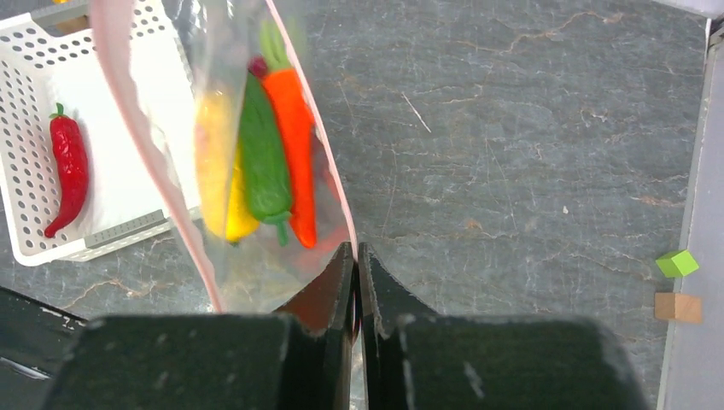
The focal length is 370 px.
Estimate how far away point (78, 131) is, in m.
0.468
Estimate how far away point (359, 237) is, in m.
0.454
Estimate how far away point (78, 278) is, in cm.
43.2
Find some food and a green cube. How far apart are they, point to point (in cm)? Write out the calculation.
Food: pixel (263, 158), depth ≈ 13.4 cm
Green cube: pixel (677, 263), depth ≈ 43.4 cm
Gap across the image ≈ 42.1 cm
Depth gap = 43.4 - 13.4 = 30.0 cm
Distance = √(gap across the image² + depth gap²) = √(42.1² + 30.0²) = 51.7 cm
